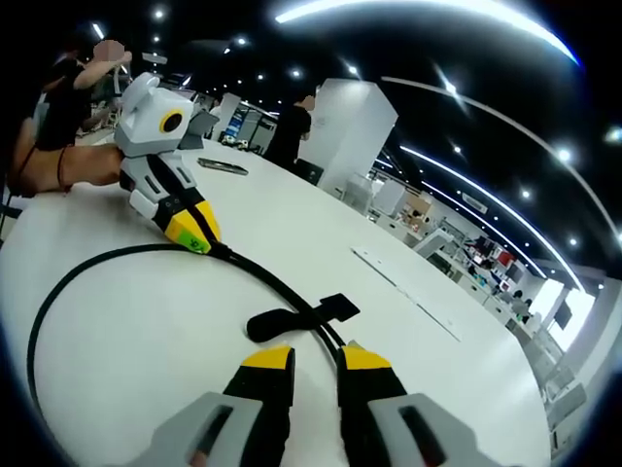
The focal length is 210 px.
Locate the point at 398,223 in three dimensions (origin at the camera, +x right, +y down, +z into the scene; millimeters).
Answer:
(967, -280, 2170)

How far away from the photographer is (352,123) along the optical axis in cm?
245.2

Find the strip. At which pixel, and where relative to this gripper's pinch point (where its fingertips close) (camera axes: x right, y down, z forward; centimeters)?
[401, 286], offset (15.8, 1.9, 23.6)

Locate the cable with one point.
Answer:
(66, 280)

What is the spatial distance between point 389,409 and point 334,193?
2.947 m

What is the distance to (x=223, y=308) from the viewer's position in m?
0.140

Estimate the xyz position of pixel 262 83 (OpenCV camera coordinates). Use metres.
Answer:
(-1.303, -4.251, 3.899)

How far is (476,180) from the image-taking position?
336.5 cm

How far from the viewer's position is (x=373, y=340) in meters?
0.189

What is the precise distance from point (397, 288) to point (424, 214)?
2678 mm

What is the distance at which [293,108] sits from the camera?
1850 mm

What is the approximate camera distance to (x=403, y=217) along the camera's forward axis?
8.411 feet

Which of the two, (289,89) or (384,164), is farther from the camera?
(384,164)

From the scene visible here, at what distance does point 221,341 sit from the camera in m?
0.115

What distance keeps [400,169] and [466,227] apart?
2764 mm

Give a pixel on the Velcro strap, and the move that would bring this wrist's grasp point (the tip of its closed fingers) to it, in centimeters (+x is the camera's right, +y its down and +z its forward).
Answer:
(340, 306), offset (1.9, 1.0, 9.1)

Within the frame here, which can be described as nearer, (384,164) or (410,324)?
(410,324)

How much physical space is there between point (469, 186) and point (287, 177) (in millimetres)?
5118

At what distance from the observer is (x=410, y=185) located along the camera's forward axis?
528.1cm

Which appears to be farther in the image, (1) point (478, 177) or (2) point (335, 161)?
(1) point (478, 177)
